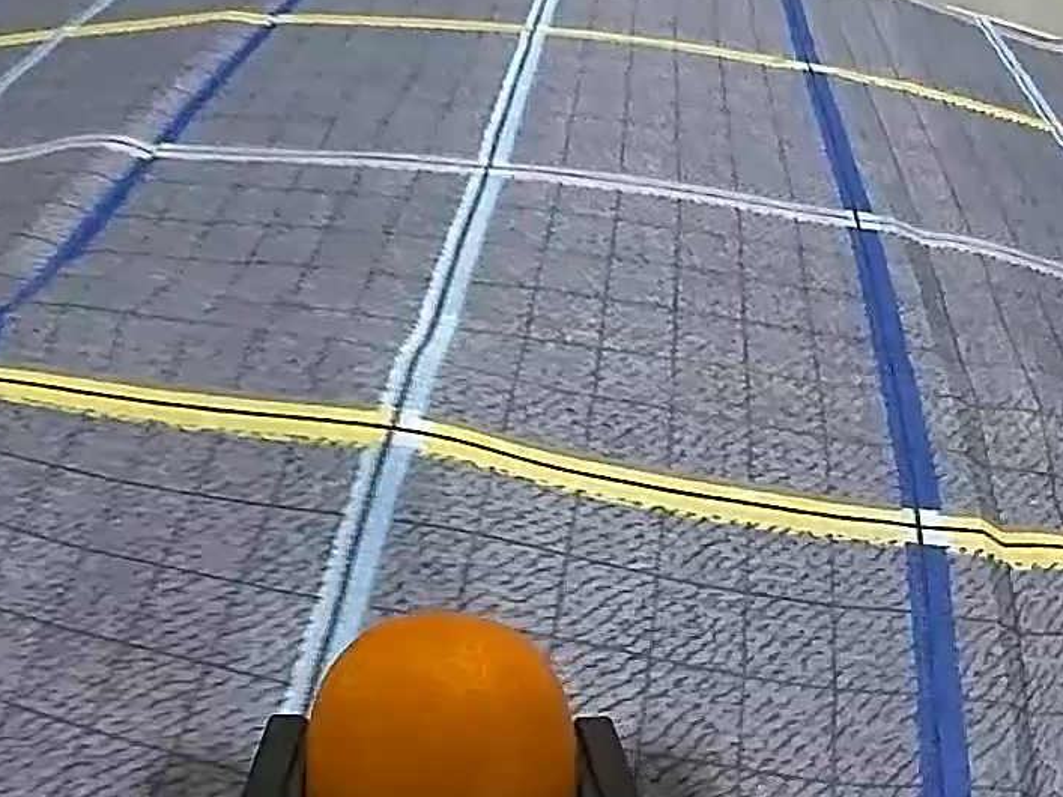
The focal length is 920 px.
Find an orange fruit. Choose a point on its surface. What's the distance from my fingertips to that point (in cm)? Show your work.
Where the fingertips would meet: at (441, 758), depth ≈ 12.9 cm
Orange fruit: at (438, 724), depth ≈ 9.8 cm
Forward = object depth - fingertip depth = 9.8 - 12.9 = -3.1 cm
Right of the fingertips ≈ -0.1 cm
Down from the fingertips ≈ -1.3 cm
Straight-line distance = √(forward² + right² + down²) = √((-3.1)² + (-0.1)² + (-1.3)²) = 3.4 cm
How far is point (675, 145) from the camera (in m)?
0.25
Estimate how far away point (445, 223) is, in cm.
22.5
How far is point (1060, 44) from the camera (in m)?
0.33
